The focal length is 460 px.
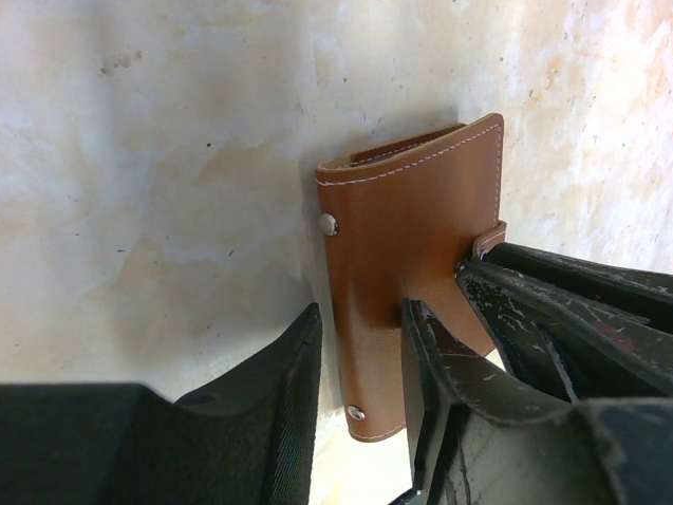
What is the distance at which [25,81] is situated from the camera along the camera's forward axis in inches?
3.47

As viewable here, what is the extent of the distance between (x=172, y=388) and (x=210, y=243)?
43mm

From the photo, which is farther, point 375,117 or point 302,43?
point 375,117

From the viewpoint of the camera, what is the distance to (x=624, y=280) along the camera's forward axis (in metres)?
0.123

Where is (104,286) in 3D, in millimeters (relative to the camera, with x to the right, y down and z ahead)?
(-54, 8, 109)

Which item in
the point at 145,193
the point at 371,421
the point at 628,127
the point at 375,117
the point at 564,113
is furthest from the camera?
the point at 628,127

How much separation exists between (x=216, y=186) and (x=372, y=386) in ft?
0.286

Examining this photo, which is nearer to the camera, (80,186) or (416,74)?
(80,186)

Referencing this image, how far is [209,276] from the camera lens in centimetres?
12.5

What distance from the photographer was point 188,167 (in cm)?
11.2

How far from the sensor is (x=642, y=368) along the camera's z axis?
0.098 meters

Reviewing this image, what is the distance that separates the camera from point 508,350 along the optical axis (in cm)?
14.9

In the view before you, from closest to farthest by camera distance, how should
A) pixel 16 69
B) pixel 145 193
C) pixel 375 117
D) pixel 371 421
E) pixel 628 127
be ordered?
pixel 16 69 → pixel 145 193 → pixel 375 117 → pixel 371 421 → pixel 628 127

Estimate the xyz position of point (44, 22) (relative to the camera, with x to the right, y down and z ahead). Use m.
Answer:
(-0.054, -0.042, 0.087)

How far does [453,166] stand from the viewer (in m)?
0.141

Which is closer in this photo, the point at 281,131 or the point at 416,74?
the point at 281,131

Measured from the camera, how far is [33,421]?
35 millimetres

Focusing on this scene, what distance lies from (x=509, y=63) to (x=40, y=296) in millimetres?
172

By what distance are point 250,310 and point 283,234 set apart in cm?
2.5

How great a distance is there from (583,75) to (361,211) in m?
0.161

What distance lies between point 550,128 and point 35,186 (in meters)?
0.204

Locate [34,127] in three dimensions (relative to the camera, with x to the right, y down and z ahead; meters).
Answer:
(-0.058, -0.024, 0.091)

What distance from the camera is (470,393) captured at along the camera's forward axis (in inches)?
2.98
